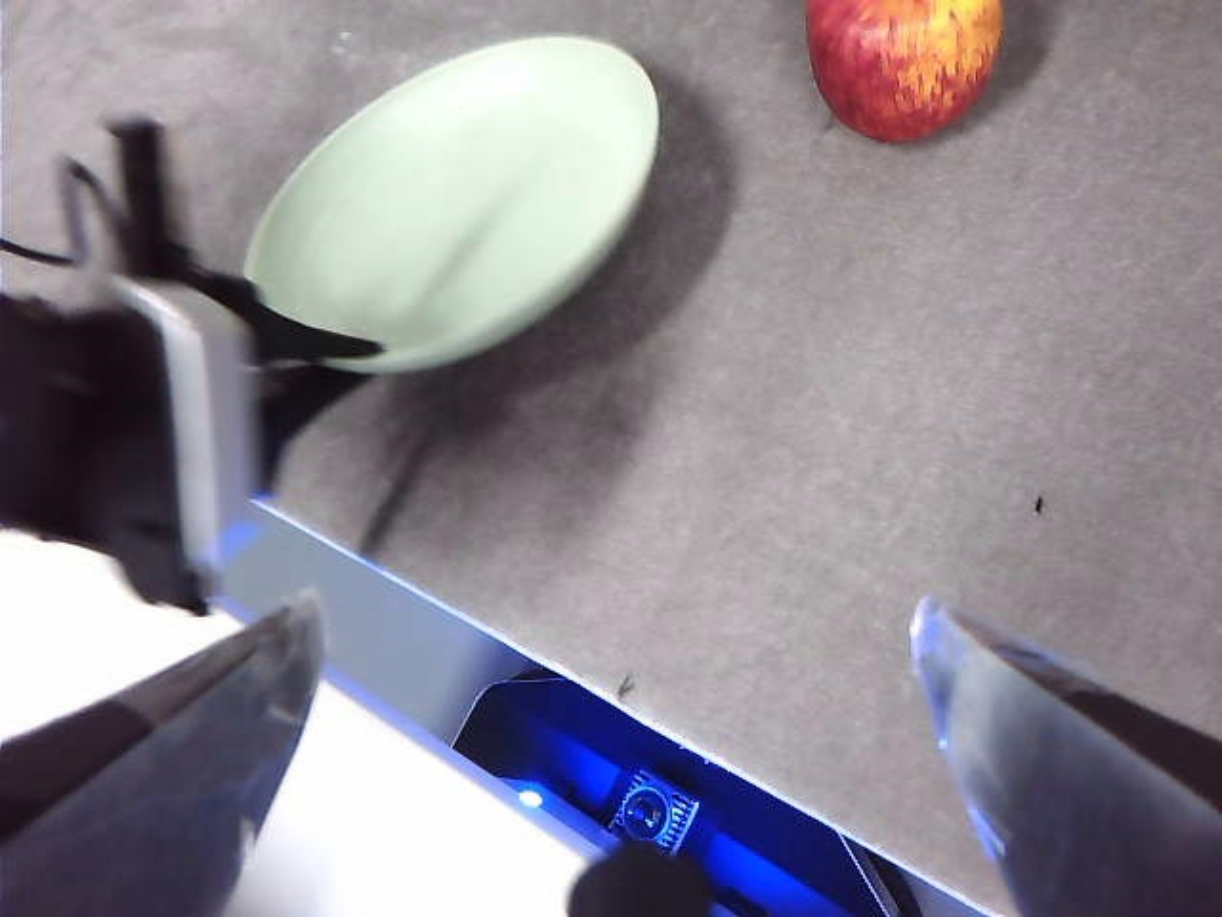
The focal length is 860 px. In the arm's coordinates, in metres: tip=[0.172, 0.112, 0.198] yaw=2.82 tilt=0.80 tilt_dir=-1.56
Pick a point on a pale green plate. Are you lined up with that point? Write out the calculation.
Pale green plate: at (478, 191)
Spot straight below the gripper: (792, 722)
Gap right in the picture ≈ -0.134 m
Gap up in the picture ≈ 0.244 m
Picture right, in the arm's axes = (cos(yaw), sin(yaw)) = (cos(2.82), sin(2.82)) = (-0.949, 0.316)
Picture up, in the arm's axes = (-sin(yaw), cos(yaw)) = (-0.316, -0.949)
Move = gap right * picture right + gap up * picture up = -0.134 * (-0.949, 0.316) + 0.244 * (-0.316, -0.949) = (0.050, -0.274) m
New position = tip + move = (0.172, 0.112) + (0.050, -0.274) = (0.222, -0.162) m
Distance to move = sqrt(0.050^2 + (-0.274)^2) = 0.279 m
Lined up (within 0.02 m)? 0.279 >= 0.02, so no
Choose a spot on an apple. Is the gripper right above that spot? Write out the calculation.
Apple: at (902, 65)
Spot straight below the gripper: (792, 722)
Gap right in the picture ≈ 0.060 m
Gap up in the picture ≈ 0.219 m
Picture right, in the arm's axes = (cos(yaw), sin(yaw)) = (cos(2.82), sin(2.82)) = (-0.949, 0.316)
Picture up, in the arm's axes = (-sin(yaw), cos(yaw)) = (-0.316, -0.949)
Move = gap right * picture right + gap up * picture up = 0.060 * (-0.949, 0.316) + 0.219 * (-0.316, -0.949) = (-0.126, -0.189) m
New position = tip + move = (0.172, 0.112) + (-0.126, -0.189) = (0.046, -0.077) m
Distance to move = sqrt((-0.126)^2 + (-0.189)^2) = 0.227 m
Lined up (within 0.02 m)? 0.227 >= 0.02, so no
